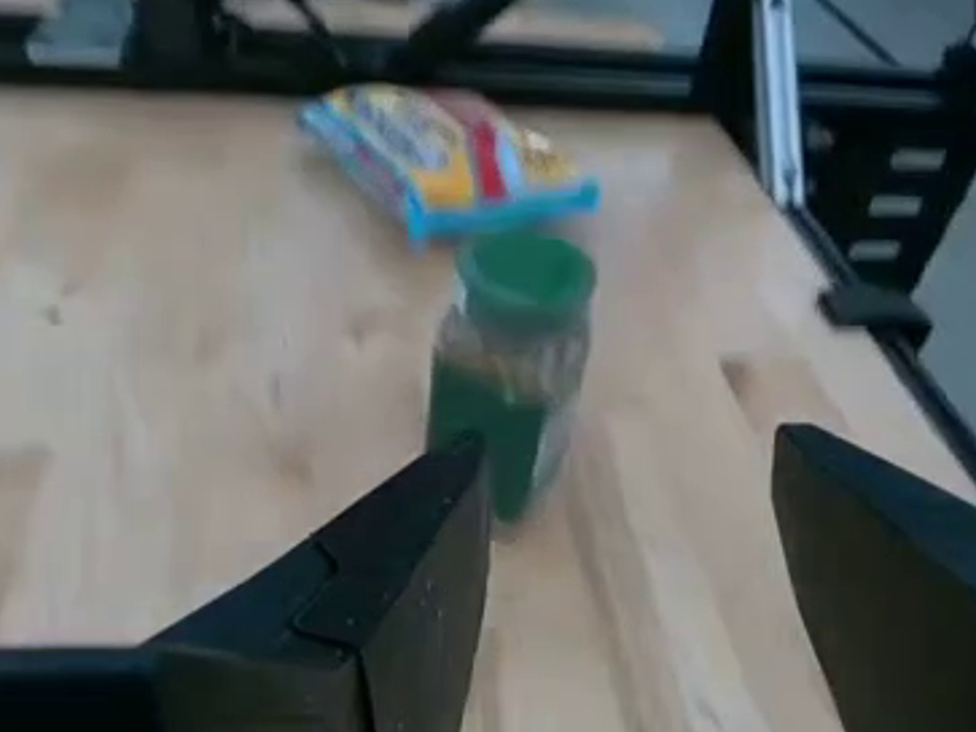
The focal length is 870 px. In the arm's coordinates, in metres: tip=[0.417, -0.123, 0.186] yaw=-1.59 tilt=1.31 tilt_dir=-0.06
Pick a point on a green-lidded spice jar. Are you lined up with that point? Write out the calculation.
Green-lidded spice jar: pixel (517, 324)
Spot straight below the gripper: below the picture
Offset right in the picture ~ -0.008 m
Offset up in the picture ~ 0.131 m
Picture right, in the arm's axes = (cos(yaw), sin(yaw)) = (cos(-1.59), sin(-1.59)) = (-0.019, -1.000)
Picture up, in the arm's axes = (-sin(yaw), cos(yaw)) = (1.000, -0.019)
Move = offset right * picture right + offset up * picture up = -0.008 * (-0.019, -1.000) + 0.131 * (1.000, -0.019) = (0.131, 0.006) m
New position = tip + move = (0.417, -0.123) + (0.131, 0.006) = (0.548, -0.117) m
Distance to move = sqrt(0.131**2 + 0.006**2) = 0.131 m
Lined up (within 0.02 m)? 0.131 >= 0.02, so no
